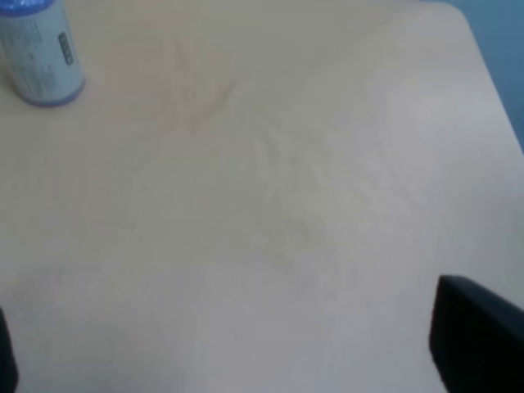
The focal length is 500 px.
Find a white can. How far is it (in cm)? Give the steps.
Pixel: (35, 33)
Endpoints: (7, 59), (72, 40)
Size in the image = √((72 − 7)² + (59 − 40)²) = 68 px
True size ≈ 5.8 cm
Depth = focal length × true size / size in the image = 500 × 5.8 / 68 = 42.6 cm
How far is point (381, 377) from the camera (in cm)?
36.1
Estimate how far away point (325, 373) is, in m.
0.360
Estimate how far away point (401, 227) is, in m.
0.433
